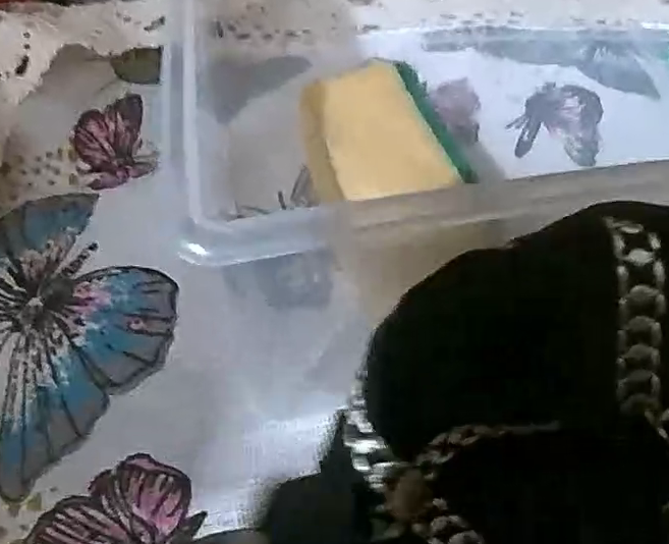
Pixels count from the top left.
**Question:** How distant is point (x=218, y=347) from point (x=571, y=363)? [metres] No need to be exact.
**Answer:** 0.09 metres

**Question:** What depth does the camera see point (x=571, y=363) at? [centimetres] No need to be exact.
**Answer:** 8 centimetres

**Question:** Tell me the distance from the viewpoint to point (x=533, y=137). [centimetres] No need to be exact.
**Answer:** 20 centimetres

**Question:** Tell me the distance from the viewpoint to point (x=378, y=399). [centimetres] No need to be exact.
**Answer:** 9 centimetres

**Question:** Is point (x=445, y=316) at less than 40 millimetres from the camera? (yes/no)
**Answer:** No

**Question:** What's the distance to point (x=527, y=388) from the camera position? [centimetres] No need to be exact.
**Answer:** 9 centimetres

